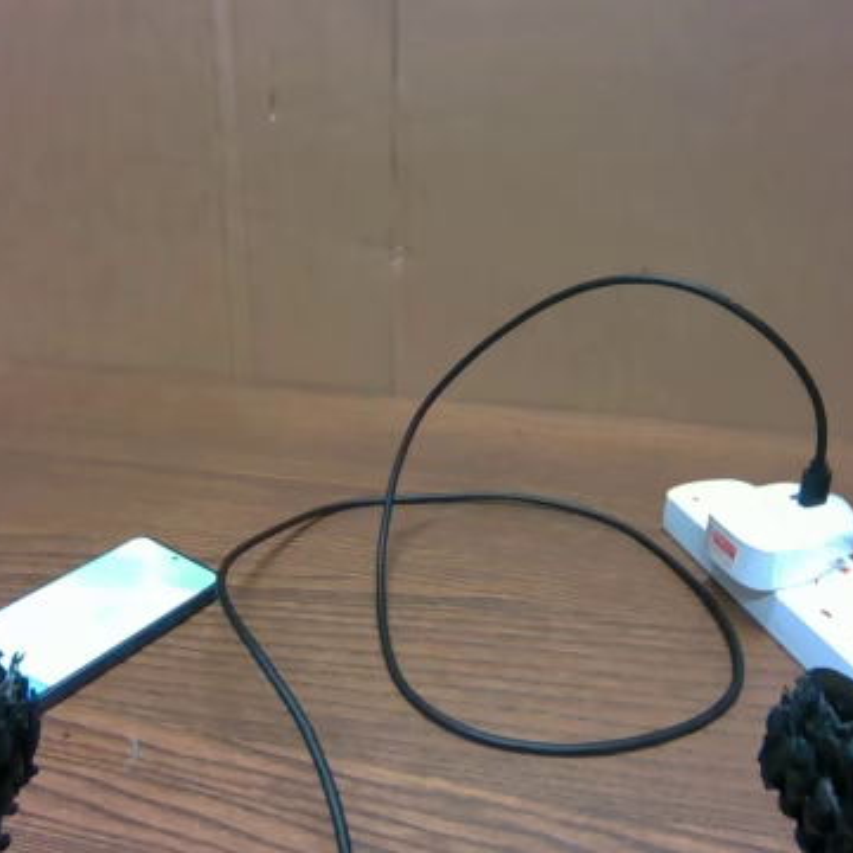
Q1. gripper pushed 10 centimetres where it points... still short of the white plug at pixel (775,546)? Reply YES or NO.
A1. YES.

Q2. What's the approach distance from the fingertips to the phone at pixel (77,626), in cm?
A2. About 22.7 centimetres.

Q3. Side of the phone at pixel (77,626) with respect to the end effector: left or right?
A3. Left.

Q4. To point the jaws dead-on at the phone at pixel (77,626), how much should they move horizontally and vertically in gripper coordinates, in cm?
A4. Left 17.0 centimetres and down 17.6 centimetres.

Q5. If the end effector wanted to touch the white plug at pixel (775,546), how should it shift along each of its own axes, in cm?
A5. Right 16.8 centimetres, down 13.4 centimetres and forward 23.8 centimetres.

